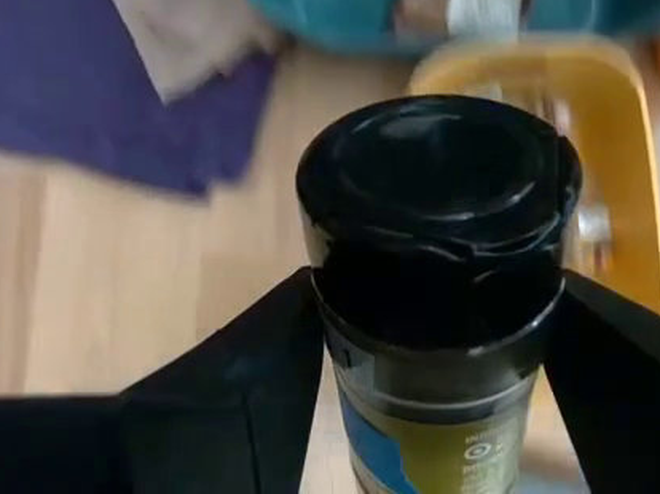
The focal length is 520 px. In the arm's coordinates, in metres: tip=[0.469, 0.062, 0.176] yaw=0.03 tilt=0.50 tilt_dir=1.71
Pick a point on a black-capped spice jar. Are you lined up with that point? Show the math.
Black-capped spice jar: at (439, 223)
Where the gripper would land: (422, 296)
Error right in the image ≈ 0.001 m
Error up in the image ≈ 0.011 m
Image right, in the arm's axes = (cos(yaw), sin(yaw)) = (cos(0.03), sin(0.03)) = (1.000, 0.030)
Image up, in the arm's axes = (-sin(yaw), cos(yaw)) = (-0.030, 1.000)
Move = error right × image right + error up × image up = 0.001 × (1.000, 0.030) + 0.011 × (-0.030, 1.000) = (0.001, 0.011) m
Target = tip + move = (0.469, 0.062) + (0.001, 0.011) = (0.470, 0.073) m
Distance to move = √(0.001² + 0.011²) = 0.011 m
Lined up (within 0.02 m)? 0.011 < 0.02, so yes
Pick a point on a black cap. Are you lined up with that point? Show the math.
Black cap: at (436, 176)
Where the gripper would land: (422, 296)
Error right in the image ≈ 0.002 m
Error up in the image ≈ 0.019 m
Image right, in the arm's axes = (cos(yaw), sin(yaw)) = (cos(0.03), sin(0.03)) = (1.000, 0.030)
Image up, in the arm's axes = (-sin(yaw), cos(yaw)) = (-0.030, 1.000)
Move = error right × image right + error up × image up = 0.002 × (1.000, 0.030) + 0.019 × (-0.030, 1.000) = (0.001, 0.019) m
Target = tip + move = (0.469, 0.062) + (0.001, 0.019) = (0.470, 0.081) m
Distance to move = √(0.001² + 0.019²) = 0.019 m
Lined up (within 0.02 m)? 0.019 < 0.02, so yes
